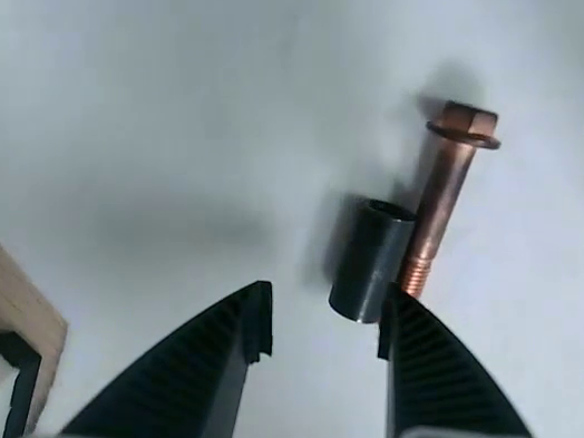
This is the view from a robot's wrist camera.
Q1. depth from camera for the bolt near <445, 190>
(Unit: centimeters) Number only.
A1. 14.1

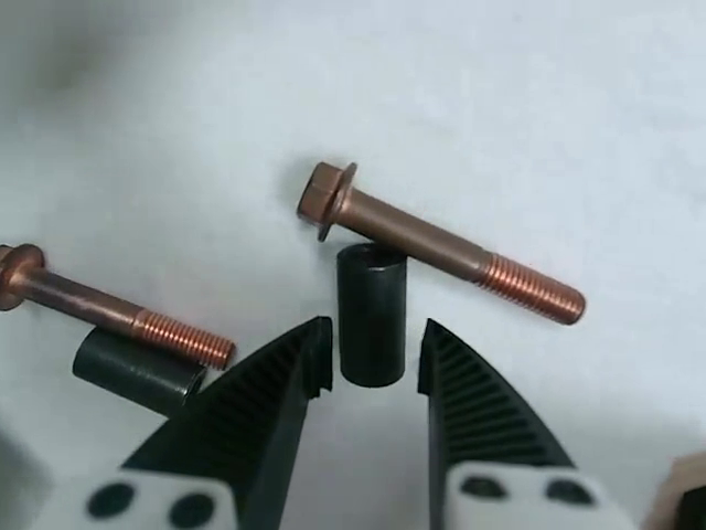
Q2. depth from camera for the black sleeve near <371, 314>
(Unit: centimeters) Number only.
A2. 12.6

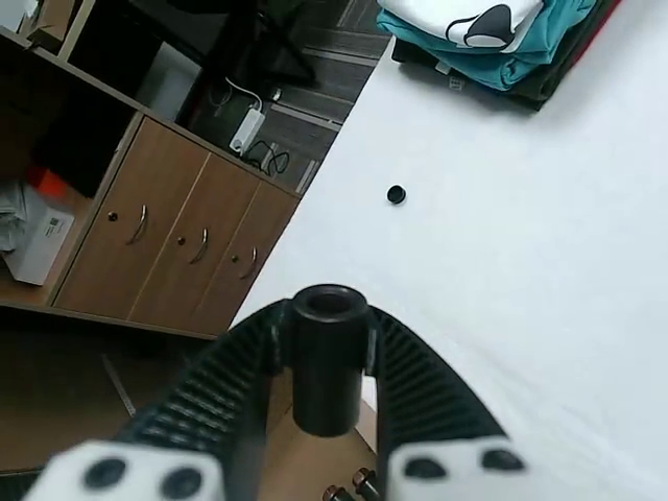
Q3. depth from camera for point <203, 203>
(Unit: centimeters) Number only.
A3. 132.9

